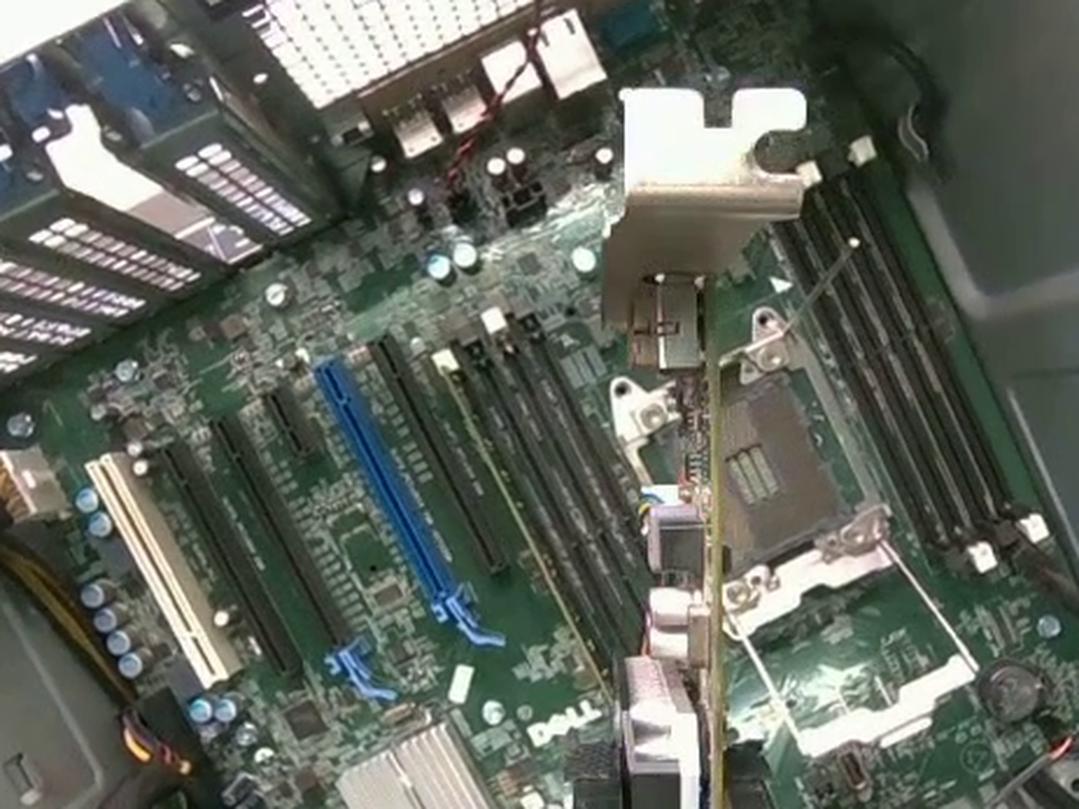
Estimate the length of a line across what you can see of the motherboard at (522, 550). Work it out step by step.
Physical size ≈ 31.2 cm
Edge pixels: (196, 729), (956, 313)
Apparent size = √((956 − 196)² + (729 − 313)²) = 866 px
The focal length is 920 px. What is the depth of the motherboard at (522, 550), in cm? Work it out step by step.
Distance = focal length × physical size / apparent size = 920 × 31.2 / 866 = 33.1 cm
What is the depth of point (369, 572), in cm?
32.9
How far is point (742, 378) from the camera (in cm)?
32.7
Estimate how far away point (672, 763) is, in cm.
13.3
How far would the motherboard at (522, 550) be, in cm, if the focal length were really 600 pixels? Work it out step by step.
Distance = focal length × physical size / apparent size = 600 × 31.2 / 866 = 21.6 cm
